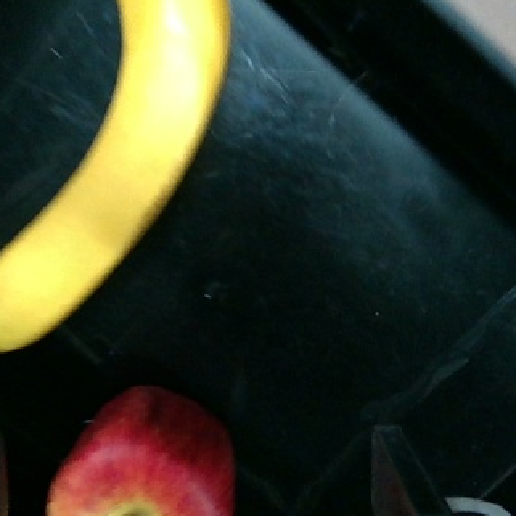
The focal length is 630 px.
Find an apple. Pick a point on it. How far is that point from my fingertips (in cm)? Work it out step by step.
Where the fingertips would meet: pixel (192, 443), depth ≈ 16.4 cm
Apple: pixel (139, 515), depth ≈ 22.3 cm
Ahead = object depth − fingertip depth = 22.3 − 16.4 = 5.9 cm
Right of the fingertips ≈ -2.3 cm
Down from the fingertips ≈ 4.8 cm
Total distance = √(ahead² + right² + down²) = √(5.9² + (-2.3)² + 4.8²) = 7.9 cm
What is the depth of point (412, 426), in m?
0.280
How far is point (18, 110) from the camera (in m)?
0.260
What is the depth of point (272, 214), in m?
0.263
